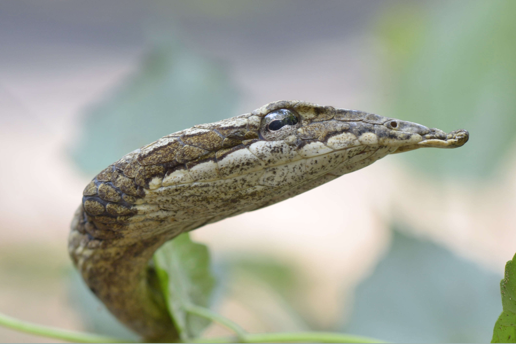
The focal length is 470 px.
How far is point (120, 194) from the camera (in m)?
0.057
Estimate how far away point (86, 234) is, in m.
0.066
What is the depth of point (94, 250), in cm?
6.5
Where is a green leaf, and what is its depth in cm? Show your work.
Location: (184, 281)
Edges: (179, 235), (192, 337)
Size in pixels = √((192 - 179)² + (337 - 235)²) = 103 px
Actual size ≈ 1.8 cm
Distance = focal length × actual size / size in pixels = 470 × 1.8 / 103 = 8.2 cm
